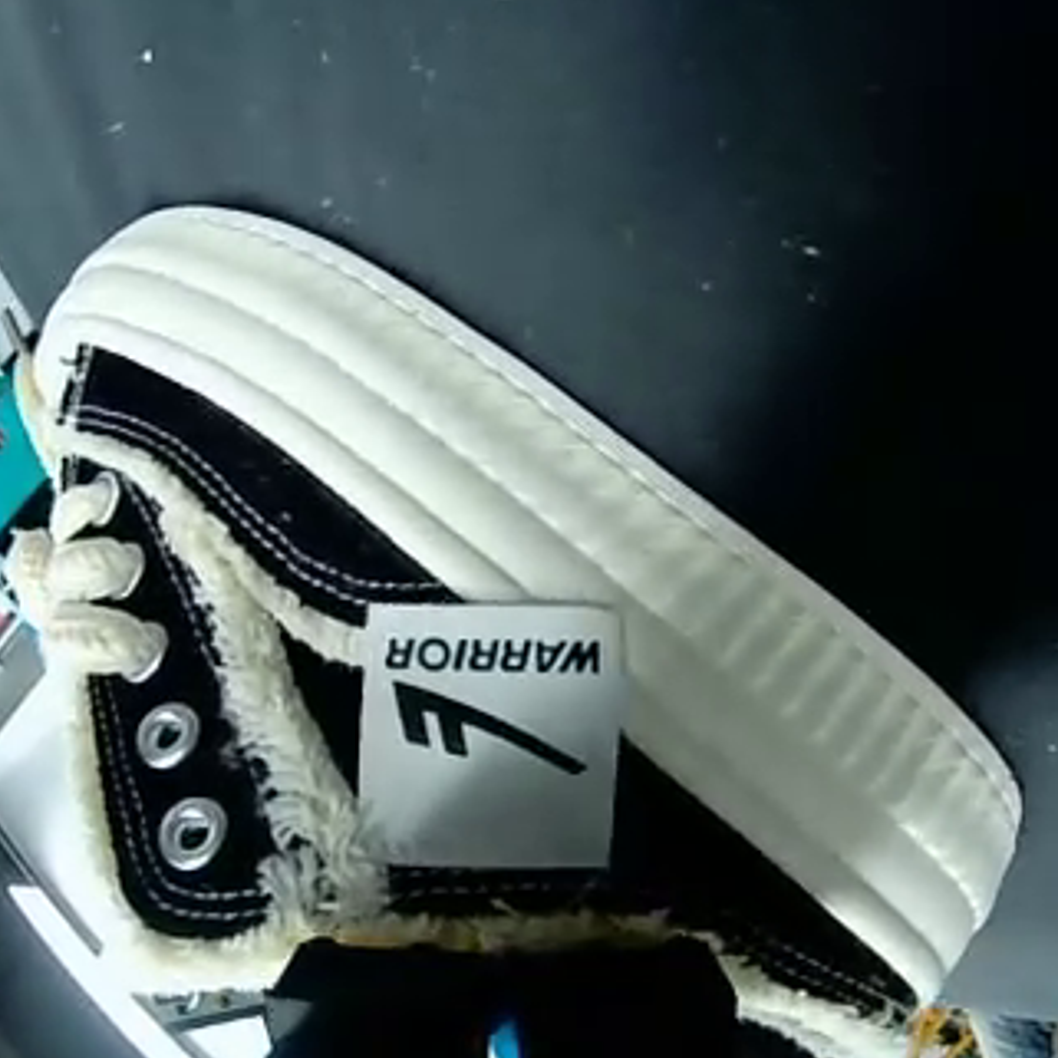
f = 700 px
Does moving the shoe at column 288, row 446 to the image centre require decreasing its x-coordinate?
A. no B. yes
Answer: A.
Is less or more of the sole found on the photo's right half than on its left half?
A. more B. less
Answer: A.
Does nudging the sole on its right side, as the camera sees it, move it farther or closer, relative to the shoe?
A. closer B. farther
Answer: A.
